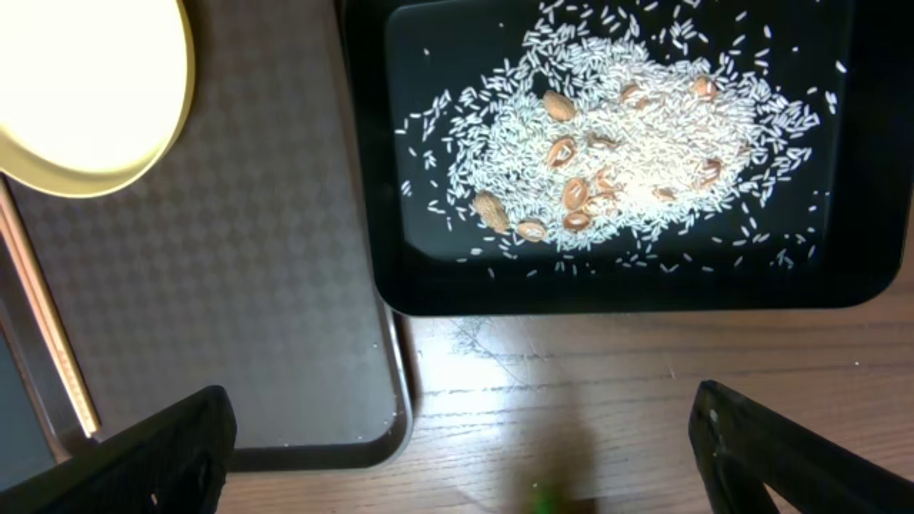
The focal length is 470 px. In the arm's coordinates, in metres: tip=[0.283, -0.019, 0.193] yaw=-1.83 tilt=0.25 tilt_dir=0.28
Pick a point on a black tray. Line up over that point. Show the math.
Black tray: at (859, 169)
Spot straight below the gripper: (496, 241)
Gap right in the picture ≈ 0.193 m
Gap up in the picture ≈ 0.048 m
Picture right, in the arm's axes = (cos(yaw), sin(yaw)) = (cos(-1.83), sin(-1.83)) = (-0.256, -0.967)
Picture up, in the arm's axes = (-sin(yaw), cos(yaw)) = (0.967, -0.256)
Move = gap right × picture right + gap up × picture up = 0.193 × (-0.256, -0.967) + 0.048 × (0.967, -0.256) = (-0.003, -0.199) m
Target = tip + move = (0.283, -0.019) + (-0.003, -0.199) = (0.280, -0.218) m
Length of the move = √((-0.003)² + (-0.199)²) = 0.199 m
Lined up to begin with (within 0.02 m)? 0.199 ≥ 0.02, so no
